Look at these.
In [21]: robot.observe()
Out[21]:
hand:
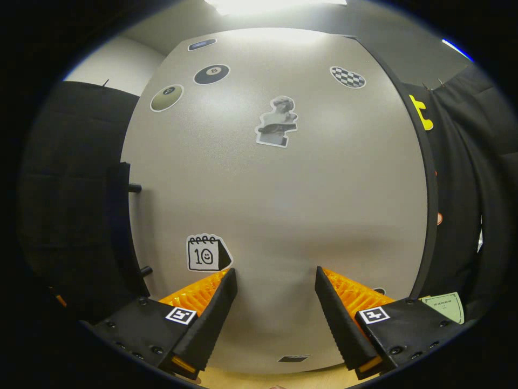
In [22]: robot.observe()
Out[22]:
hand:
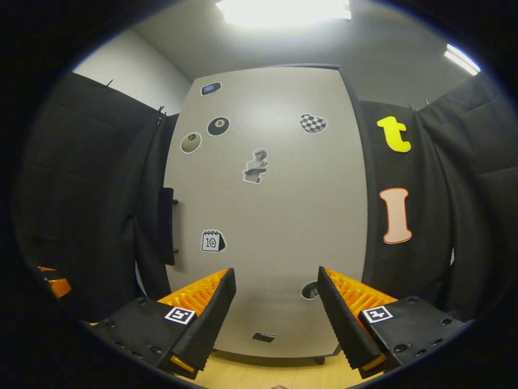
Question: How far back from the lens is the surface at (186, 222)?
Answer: Approx. 25.7 cm.

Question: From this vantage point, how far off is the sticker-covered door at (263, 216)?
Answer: Approx. 24.4 cm.

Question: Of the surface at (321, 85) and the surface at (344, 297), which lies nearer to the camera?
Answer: The surface at (344, 297).

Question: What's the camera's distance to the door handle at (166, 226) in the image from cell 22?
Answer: Approx. 23.8 cm.

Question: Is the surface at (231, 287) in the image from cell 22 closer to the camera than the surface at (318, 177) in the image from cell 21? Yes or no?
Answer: Yes.

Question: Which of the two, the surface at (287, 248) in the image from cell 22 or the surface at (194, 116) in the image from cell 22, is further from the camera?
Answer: The surface at (194, 116) in the image from cell 22.

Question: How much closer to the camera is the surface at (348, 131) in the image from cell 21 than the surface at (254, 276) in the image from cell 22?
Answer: 6.8 cm.

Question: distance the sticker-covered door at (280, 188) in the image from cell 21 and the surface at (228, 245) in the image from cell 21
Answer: Approx. 7.6 cm.

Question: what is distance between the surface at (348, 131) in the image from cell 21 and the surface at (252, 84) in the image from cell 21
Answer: Approx. 13.2 cm.

